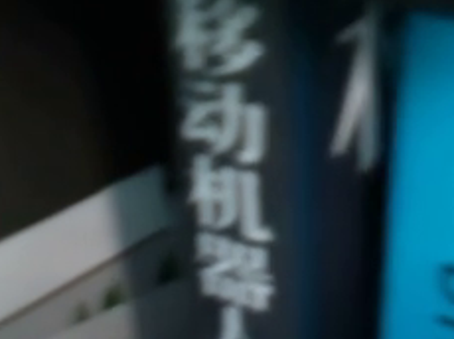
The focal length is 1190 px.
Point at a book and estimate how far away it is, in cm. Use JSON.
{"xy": [275, 54], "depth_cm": 10.2}
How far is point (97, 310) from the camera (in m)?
0.122
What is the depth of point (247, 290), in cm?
11.5
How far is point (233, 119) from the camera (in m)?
0.107
